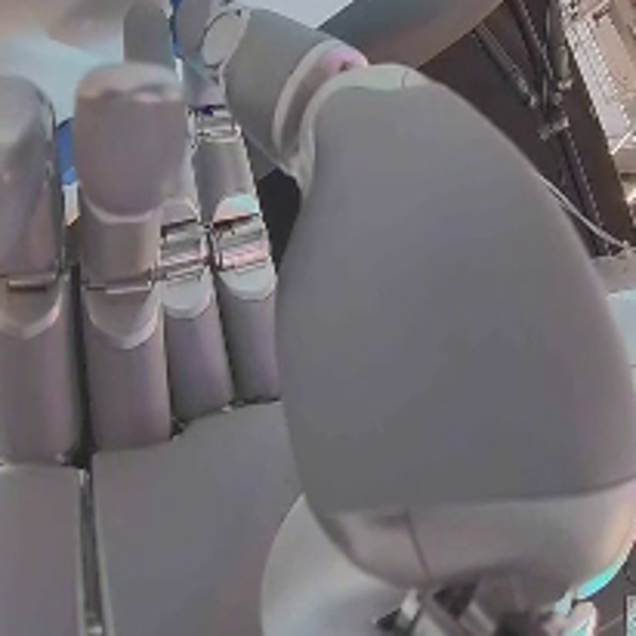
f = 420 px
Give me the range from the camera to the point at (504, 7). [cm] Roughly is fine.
60cm.
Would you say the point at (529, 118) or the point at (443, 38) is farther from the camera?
The point at (529, 118).
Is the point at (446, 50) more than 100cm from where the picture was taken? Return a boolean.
False
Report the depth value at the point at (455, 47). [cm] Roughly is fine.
59cm.
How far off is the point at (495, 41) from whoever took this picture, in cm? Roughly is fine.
58cm.
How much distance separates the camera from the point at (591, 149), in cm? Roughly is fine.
119cm.
